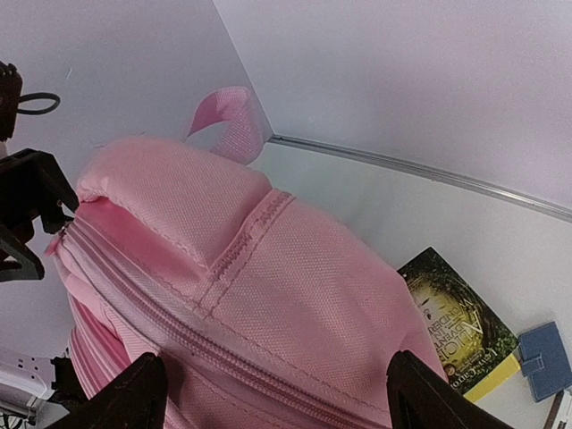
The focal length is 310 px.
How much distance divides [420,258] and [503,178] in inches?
10.30

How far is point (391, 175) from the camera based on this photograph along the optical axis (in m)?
0.629

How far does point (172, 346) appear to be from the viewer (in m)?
0.096

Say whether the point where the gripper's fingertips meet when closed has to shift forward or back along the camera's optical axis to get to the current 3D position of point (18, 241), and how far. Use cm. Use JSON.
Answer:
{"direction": "forward", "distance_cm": 4.5}

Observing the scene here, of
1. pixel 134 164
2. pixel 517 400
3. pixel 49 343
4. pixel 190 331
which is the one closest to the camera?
pixel 190 331

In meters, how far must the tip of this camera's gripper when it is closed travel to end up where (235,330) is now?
0.021

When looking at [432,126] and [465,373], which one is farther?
[432,126]

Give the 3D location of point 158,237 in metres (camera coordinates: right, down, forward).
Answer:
(-0.047, 0.009, 0.114)

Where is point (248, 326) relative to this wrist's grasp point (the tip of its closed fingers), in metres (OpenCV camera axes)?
(-0.013, -0.014, 0.003)

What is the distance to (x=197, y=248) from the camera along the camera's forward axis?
0.336ft

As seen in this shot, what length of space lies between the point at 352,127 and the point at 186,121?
0.385 meters

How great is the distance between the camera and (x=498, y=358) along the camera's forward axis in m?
0.316

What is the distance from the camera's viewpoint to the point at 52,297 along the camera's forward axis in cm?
53.4

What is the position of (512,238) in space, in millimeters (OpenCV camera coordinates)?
(415, 41, 440)

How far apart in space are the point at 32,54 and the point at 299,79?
0.565 meters

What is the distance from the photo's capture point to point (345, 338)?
0.331ft

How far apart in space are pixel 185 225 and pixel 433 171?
625 millimetres

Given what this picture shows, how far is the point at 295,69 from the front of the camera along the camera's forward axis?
25.25 inches

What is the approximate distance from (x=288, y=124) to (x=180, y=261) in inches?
30.06

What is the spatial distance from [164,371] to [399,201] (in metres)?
0.565

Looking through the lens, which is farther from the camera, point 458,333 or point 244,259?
point 458,333

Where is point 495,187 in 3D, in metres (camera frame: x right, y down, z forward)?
(0.439, -0.057, 0.519)

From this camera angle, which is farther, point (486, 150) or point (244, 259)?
point (486, 150)

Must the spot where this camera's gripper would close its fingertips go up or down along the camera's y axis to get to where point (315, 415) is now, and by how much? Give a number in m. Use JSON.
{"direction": "down", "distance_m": 0.019}

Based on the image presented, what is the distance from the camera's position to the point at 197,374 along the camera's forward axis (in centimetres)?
9.4

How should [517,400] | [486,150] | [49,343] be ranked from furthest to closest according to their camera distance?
[49,343]
[486,150]
[517,400]

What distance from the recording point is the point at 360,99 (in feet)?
1.967
